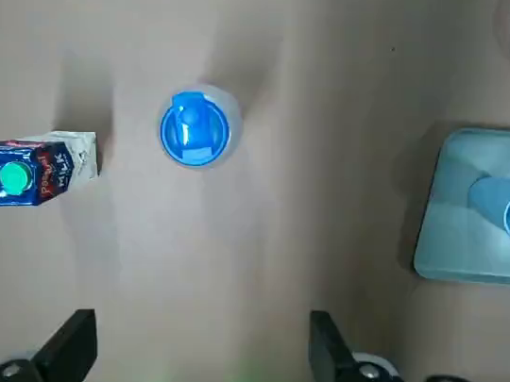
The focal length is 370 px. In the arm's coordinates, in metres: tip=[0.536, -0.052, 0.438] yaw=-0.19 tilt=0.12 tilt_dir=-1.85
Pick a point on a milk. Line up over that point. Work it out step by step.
Milk: pixel (28, 170)
Spot straight below the gripper: (226, 162)
Offset right in the picture ≈ -0.218 m
Offset up in the picture ≈ 0.020 m, ignoring height (the point only appears below the landing spot because of the viewpoint)
Picture right, in the arm's axes = (cos(yaw), sin(yaw)) = (cos(-0.19), sin(-0.19)) = (0.982, -0.189)
Picture up, in the arm's axes = (-sin(yaw), cos(yaw)) = (0.189, 0.982)
Move = offset right × picture right + offset up × picture up = -0.218 × (0.982, -0.189) + 0.020 × (0.189, 0.982) = (-0.210, 0.061) m
Target = tip + move = (0.536, -0.052) + (-0.210, 0.061) = (0.326, 0.009) m
Length of the move = √((-0.210)² + 0.061²) = 0.219 m
Lined up to begin with (within 0.02 m)? 0.219 ≥ 0.02, so no
